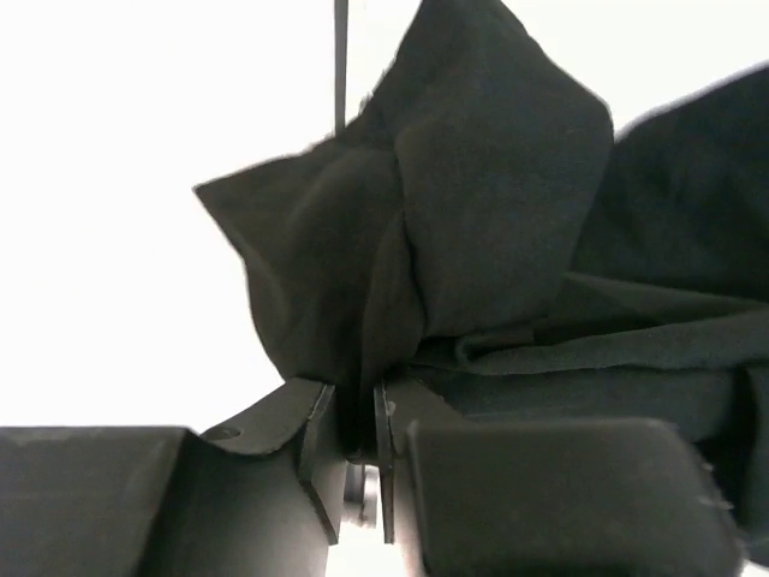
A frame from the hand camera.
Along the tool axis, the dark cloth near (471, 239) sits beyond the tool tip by 1.0 cm.
